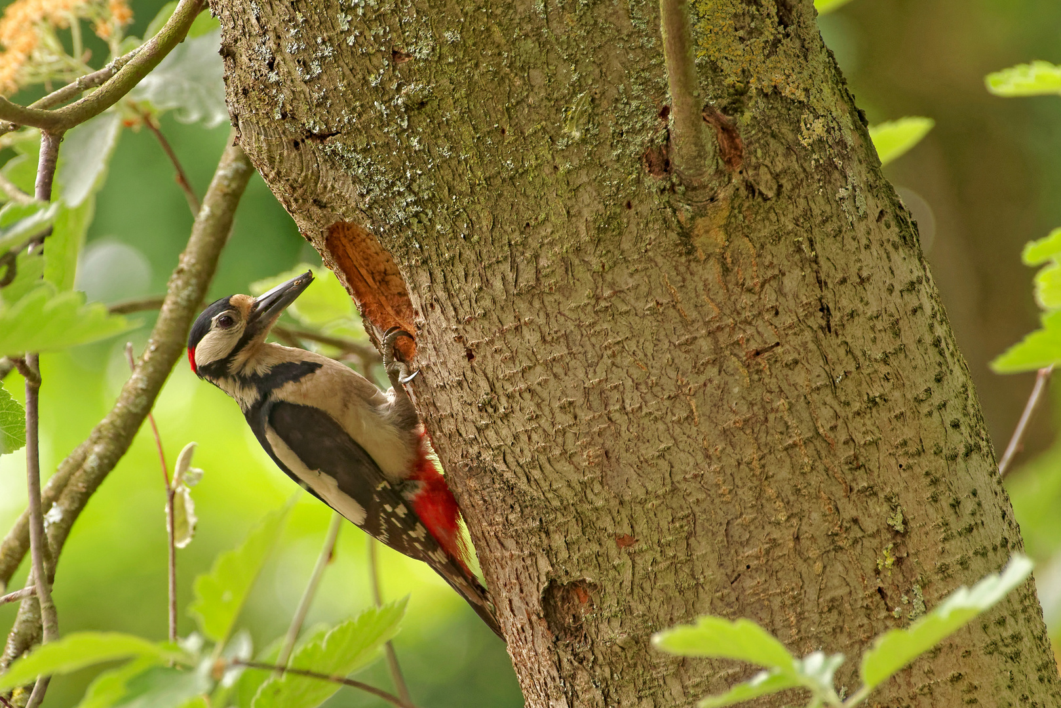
does the great spotted woodpecker sit further than 1300 mm away from the lens
No

Which sits further from the lens, the surface at (561, 252) or the surface at (54, 63)?
The surface at (54, 63)

What's the distance from my viewpoint to the surface at (571, 410)?
371 mm

From this vantage point, how far off is the surface at (810, 270)?
359 mm

Length of the straight line joining the great spotted woodpecker at (337, 433) and the surface at (571, 410)?
218 mm

